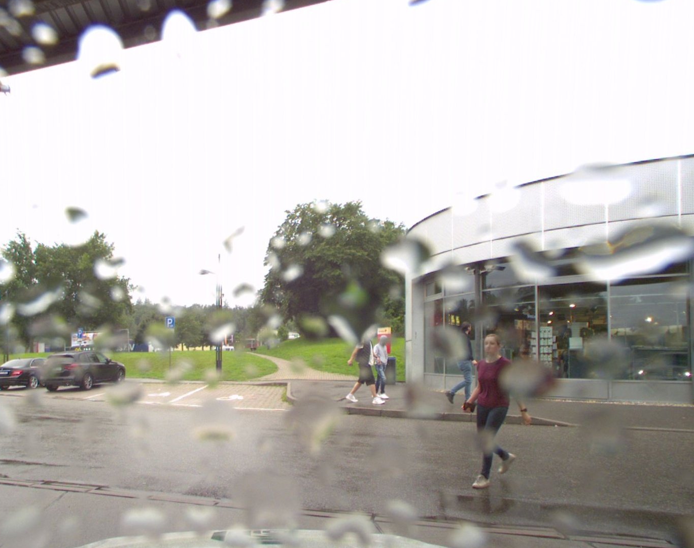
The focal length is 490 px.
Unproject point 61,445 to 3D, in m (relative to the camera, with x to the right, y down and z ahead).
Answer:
(-4.60, 2.70, 6.95)

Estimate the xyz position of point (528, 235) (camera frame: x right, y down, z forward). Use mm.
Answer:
(4369, -859, 13925)

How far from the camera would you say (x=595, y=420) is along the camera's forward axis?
1038 cm

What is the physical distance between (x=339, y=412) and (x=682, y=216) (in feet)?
28.0

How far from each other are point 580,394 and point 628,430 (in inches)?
142

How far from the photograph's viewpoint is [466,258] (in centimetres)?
1506

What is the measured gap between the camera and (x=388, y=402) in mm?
11954

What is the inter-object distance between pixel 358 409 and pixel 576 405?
4.72 metres

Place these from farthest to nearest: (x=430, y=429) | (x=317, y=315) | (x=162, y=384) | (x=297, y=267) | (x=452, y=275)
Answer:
(x=317, y=315) → (x=297, y=267) → (x=162, y=384) → (x=452, y=275) → (x=430, y=429)

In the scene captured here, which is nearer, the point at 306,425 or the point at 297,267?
the point at 306,425

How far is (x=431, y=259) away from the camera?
1644 centimetres

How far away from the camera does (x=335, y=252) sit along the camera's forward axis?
42.2m

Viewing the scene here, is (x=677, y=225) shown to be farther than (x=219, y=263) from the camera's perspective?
No

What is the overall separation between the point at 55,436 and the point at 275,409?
540 centimetres

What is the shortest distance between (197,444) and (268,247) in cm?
4031

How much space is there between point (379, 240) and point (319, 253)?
18.4 ft

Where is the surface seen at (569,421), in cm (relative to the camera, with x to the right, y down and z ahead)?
(411, 282, 1017)

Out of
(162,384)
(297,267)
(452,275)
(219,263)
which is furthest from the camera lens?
(297,267)

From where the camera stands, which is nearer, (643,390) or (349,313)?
(643,390)

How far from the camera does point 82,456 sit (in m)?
6.23

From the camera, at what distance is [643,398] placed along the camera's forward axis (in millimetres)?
12685

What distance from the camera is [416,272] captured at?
17428mm

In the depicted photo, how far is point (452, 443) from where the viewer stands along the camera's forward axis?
307 inches
